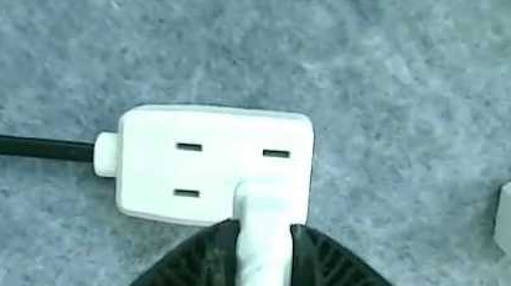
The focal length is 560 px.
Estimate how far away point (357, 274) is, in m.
0.111
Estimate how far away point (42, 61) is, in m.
0.154
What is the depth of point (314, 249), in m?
0.121
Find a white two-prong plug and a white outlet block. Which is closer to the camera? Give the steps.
White two-prong plug: pixel (264, 263), depth ≈ 11.6 cm
White outlet block: pixel (212, 165), depth ≈ 14.1 cm
Compare the depths: 11.6 < 14.1
Answer: white two-prong plug
